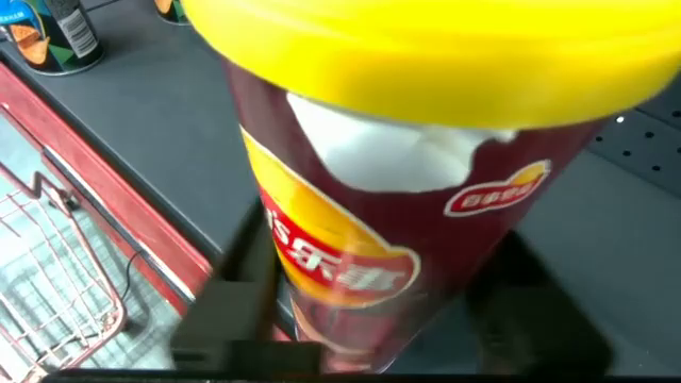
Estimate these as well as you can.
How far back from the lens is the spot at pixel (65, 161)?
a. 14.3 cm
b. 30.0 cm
b. 30.0 cm
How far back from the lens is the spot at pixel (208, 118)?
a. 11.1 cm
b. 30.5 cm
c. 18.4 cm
b. 30.5 cm
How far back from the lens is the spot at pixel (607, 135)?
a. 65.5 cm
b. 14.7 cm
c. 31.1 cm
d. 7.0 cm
c. 31.1 cm
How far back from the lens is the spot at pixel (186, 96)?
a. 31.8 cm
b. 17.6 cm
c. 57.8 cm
a. 31.8 cm
